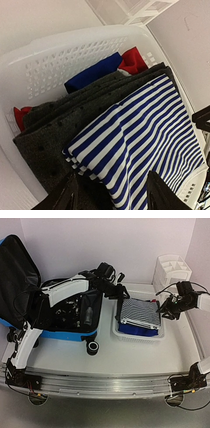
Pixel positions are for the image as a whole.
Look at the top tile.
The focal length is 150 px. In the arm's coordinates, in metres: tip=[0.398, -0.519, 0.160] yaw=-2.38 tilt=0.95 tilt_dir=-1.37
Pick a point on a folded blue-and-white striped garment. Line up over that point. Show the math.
Folded blue-and-white striped garment: pixel (148, 127)
Spot straight below the gripper: (95, 174)
Error right in the image ≈ 0.071 m
Error up in the image ≈ 0.046 m
Image right, in the arm's axes = (cos(yaw), sin(yaw)) = (cos(-2.38), sin(-2.38)) = (-0.724, -0.690)
Image up, in the arm's axes = (-sin(yaw), cos(yaw)) = (0.690, -0.724)
Move = error right × image right + error up × image up = 0.071 × (-0.724, -0.690) + 0.046 × (0.690, -0.724) = (-0.020, -0.082) m
Goal = tip + move = (0.398, -0.519) + (-0.020, -0.082) = (0.378, -0.601) m
Length of the move = √((-0.020)² + (-0.082)²) = 0.084 m
Lined up before moving (within 0.02 m)? 0.084 ≥ 0.02, so no
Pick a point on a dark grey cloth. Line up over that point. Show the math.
Dark grey cloth: pixel (43, 140)
Spot straight below the gripper: (95, 174)
Error right in the image ≈ -0.042 m
Error up in the image ≈ 0.025 m
Image right, in the arm's axes = (cos(yaw), sin(yaw)) = (cos(-2.38), sin(-2.38)) = (-0.724, -0.690)
Image up, in the arm's axes = (-sin(yaw), cos(yaw)) = (0.690, -0.724)
Move = error right × image right + error up × image up = -0.042 × (-0.724, -0.690) + 0.025 × (0.690, -0.724) = (0.048, 0.011) m
Goal = tip + move = (0.398, -0.519) + (0.048, 0.011) = (0.446, -0.508) m
Length of the move = √(0.048² + 0.011²) = 0.049 m
Lined up before moving (within 0.02 m)? 0.049 ≥ 0.02, so no
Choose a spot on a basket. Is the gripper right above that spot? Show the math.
Basket: pixel (65, 65)
Spot straight below the gripper: (95, 174)
Error right in the image ≈ -0.016 m
Error up in the image ≈ 0.126 m
Image right, in the arm's axes = (cos(yaw), sin(yaw)) = (cos(-2.38), sin(-2.38)) = (-0.724, -0.690)
Image up, in the arm's axes = (-sin(yaw), cos(yaw)) = (0.690, -0.724)
Move = error right × image right + error up × image up = -0.016 × (-0.724, -0.690) + 0.126 × (0.690, -0.724) = (0.099, -0.080) m
Goal = tip + move = (0.398, -0.519) + (0.099, -0.080) = (0.497, -0.599) m
Length of the move = √(0.099² + (-0.080)²) = 0.127 m
Lined up (within 0.02 m)? 0.127 ≥ 0.02, so no
